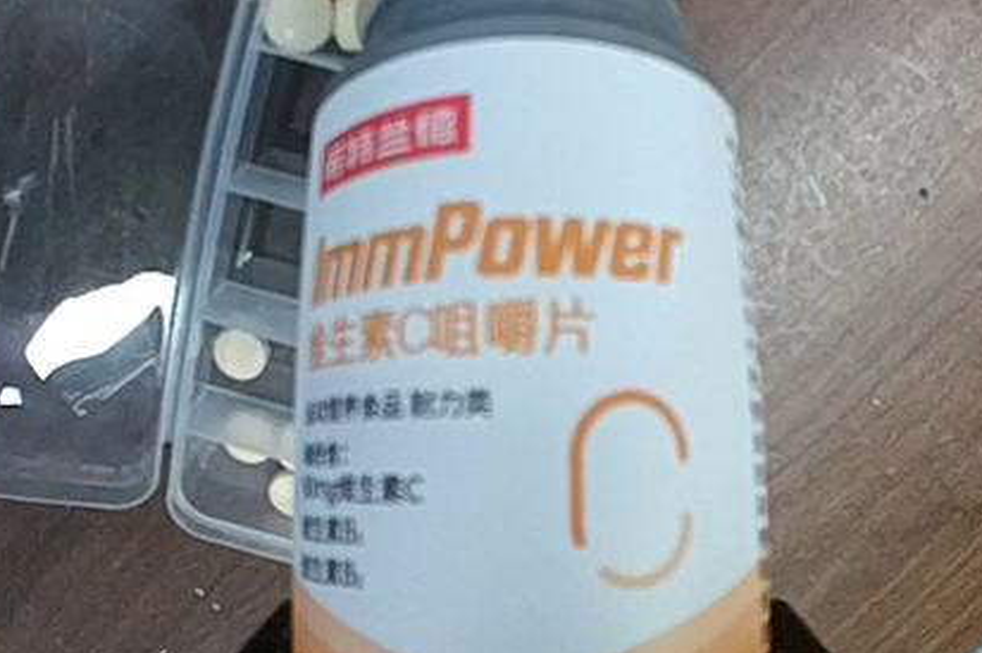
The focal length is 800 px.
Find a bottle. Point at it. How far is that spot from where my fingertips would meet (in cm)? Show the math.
Where the fingertips would meet: pixel (532, 648), depth ≈ 9.3 cm
Bottle: pixel (532, 587), depth ≈ 6.0 cm
Ahead = object depth − fingertip depth = 6.0 − 9.3 = -3.3 cm
Right of the fingertips ≈ 0.0 cm
Down from the fingertips ≈ -2.5 cm
Total distance = √(ahead² + right² + down²) = √((-3.3)² + 0.0² + (-2.5)²) = 4.1 cm
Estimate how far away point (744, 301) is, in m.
0.079
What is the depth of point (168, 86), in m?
0.146
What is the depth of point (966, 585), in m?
0.197
